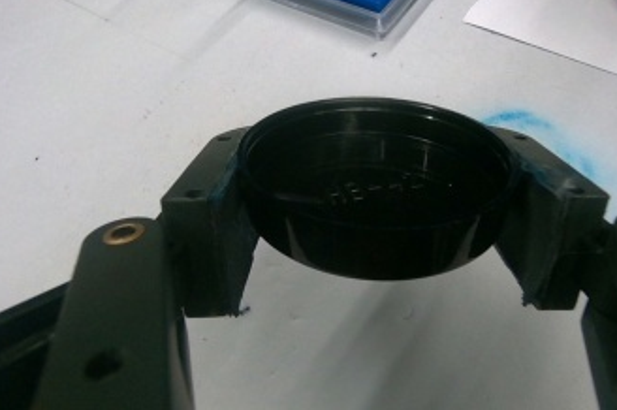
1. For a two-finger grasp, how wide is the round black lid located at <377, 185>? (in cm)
5.7 centimeters
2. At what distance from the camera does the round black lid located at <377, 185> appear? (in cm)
10.1 centimeters
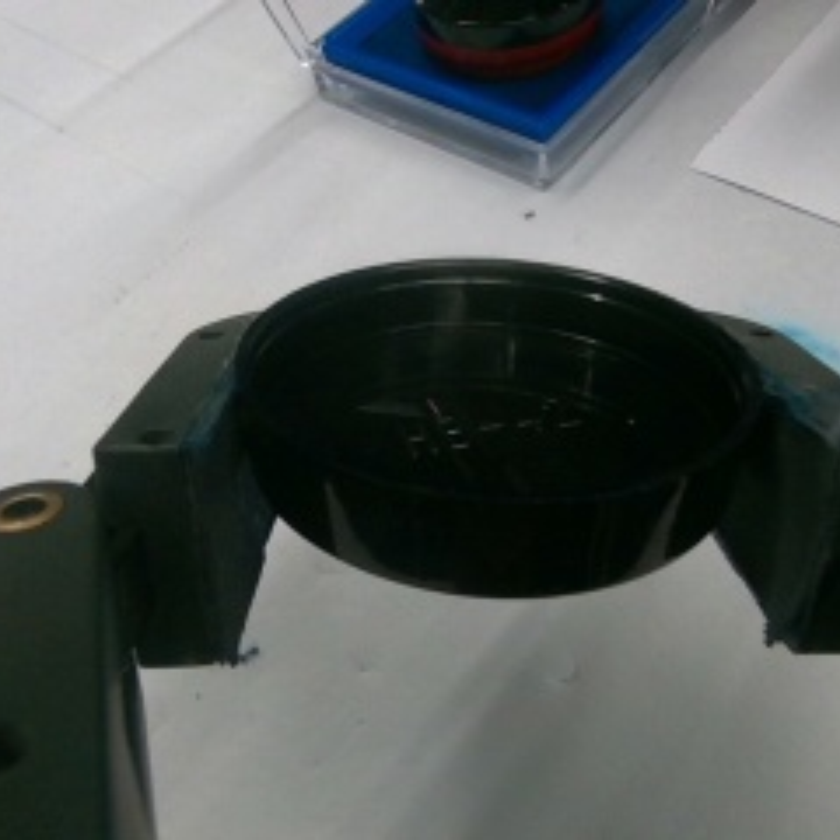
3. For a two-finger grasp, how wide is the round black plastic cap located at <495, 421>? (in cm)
5.7 centimeters
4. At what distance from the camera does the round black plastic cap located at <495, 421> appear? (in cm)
10.5 centimeters
